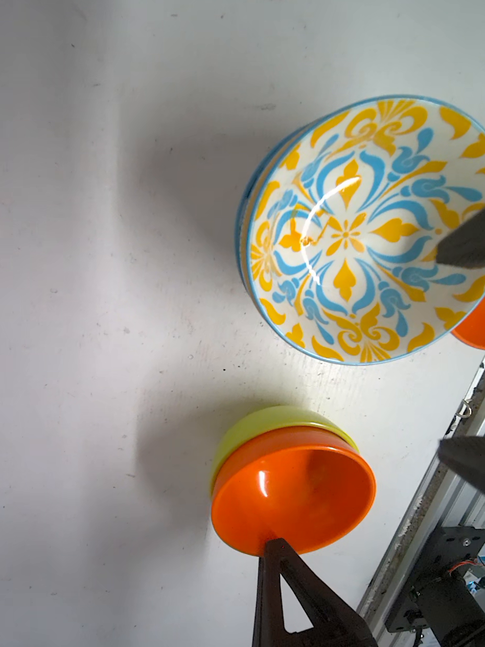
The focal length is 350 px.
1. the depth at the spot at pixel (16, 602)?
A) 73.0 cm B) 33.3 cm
B
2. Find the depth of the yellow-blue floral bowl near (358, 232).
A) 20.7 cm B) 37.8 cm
A
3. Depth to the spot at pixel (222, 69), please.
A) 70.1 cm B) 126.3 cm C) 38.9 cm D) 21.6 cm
D
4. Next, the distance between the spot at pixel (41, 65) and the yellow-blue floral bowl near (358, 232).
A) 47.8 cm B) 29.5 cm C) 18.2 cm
C
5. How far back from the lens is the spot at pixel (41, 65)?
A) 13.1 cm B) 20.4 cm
B
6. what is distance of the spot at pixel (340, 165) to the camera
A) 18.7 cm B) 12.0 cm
A
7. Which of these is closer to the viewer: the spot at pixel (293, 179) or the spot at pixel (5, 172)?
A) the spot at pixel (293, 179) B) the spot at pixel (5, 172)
A
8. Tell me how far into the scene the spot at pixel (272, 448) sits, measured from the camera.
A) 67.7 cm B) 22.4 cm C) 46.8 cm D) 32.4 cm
B
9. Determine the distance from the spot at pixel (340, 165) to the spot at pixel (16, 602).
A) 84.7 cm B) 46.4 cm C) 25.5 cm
B
